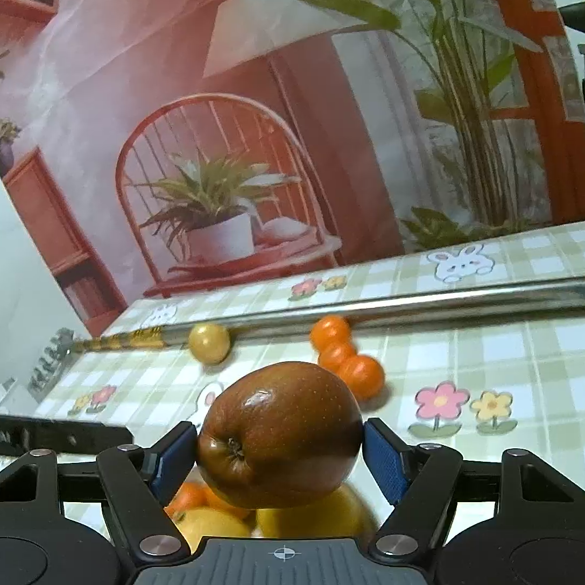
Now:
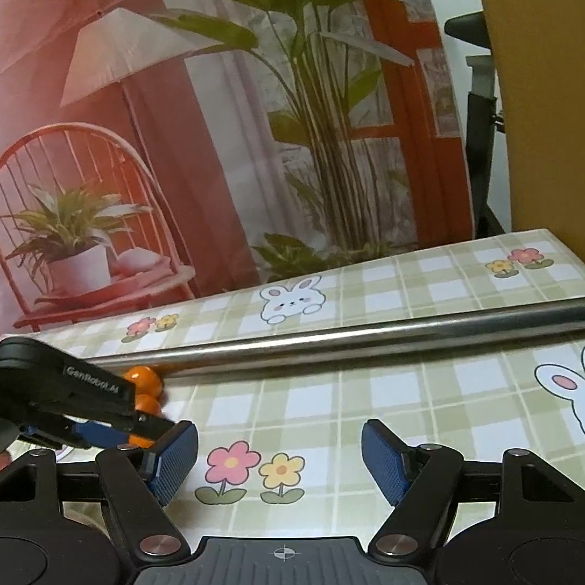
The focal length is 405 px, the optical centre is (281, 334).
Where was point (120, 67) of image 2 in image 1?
[264, 41]
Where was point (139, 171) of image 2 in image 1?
[288, 142]
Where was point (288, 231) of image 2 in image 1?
[434, 205]
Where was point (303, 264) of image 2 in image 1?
[447, 238]
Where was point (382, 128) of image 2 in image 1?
[519, 109]
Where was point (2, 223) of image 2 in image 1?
[138, 191]
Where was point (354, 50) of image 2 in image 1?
[489, 35]
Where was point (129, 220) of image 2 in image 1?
[277, 189]
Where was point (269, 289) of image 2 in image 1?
[435, 254]
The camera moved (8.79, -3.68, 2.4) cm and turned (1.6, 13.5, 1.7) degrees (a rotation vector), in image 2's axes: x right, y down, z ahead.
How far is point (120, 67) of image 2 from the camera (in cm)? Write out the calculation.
Match in image 1: (264, 41)
Lens distortion: too large to triangulate
Depth by eye ≈ 49.5 cm
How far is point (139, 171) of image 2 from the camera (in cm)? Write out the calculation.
Match in image 1: (288, 142)
Lens distortion: too large to triangulate
Depth by eye ≈ 60.4 cm
